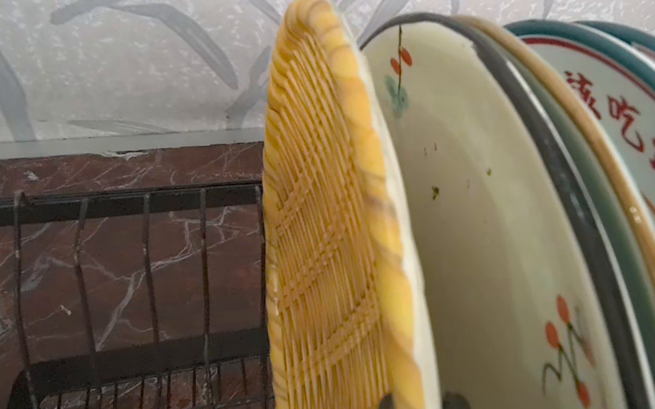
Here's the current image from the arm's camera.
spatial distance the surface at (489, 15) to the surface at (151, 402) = 48 cm
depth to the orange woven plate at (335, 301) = 18 cm
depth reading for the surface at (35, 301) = 48 cm
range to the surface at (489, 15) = 53 cm
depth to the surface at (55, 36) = 49 cm
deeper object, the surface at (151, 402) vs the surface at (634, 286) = the surface at (151, 402)
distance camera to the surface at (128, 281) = 49 cm
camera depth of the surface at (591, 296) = 8 cm
